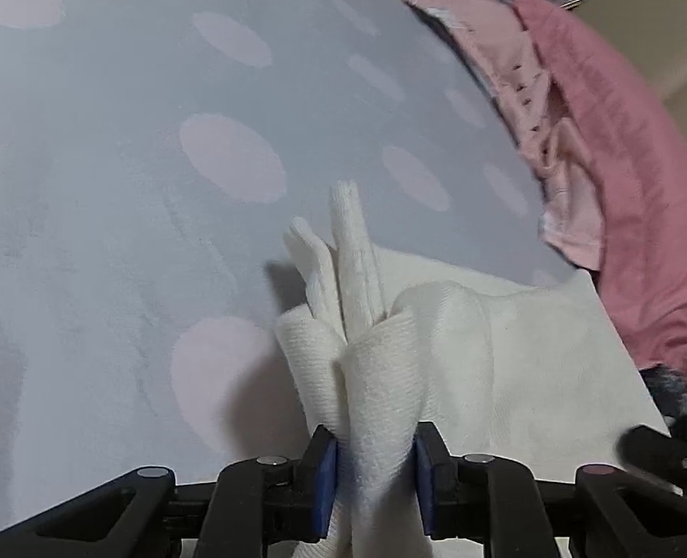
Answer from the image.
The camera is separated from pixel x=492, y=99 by 0.77 meters.
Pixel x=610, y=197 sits 0.58 meters from the camera.
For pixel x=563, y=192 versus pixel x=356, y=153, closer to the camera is pixel x=356, y=153.
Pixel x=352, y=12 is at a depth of 0.60 meters.
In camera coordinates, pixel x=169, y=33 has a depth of 0.33 meters.
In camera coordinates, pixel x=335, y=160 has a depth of 0.37 meters.
